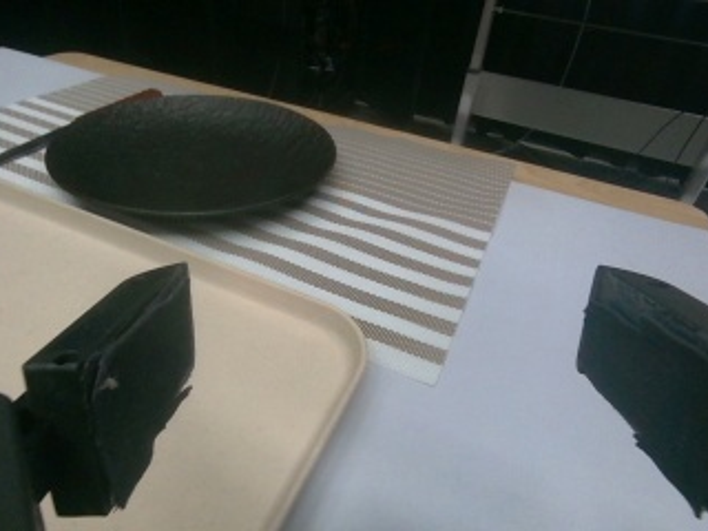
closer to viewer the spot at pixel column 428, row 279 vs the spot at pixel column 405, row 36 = spot at pixel column 428, row 279
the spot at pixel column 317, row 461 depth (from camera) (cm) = 19.2
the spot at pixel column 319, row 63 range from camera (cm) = 182.9
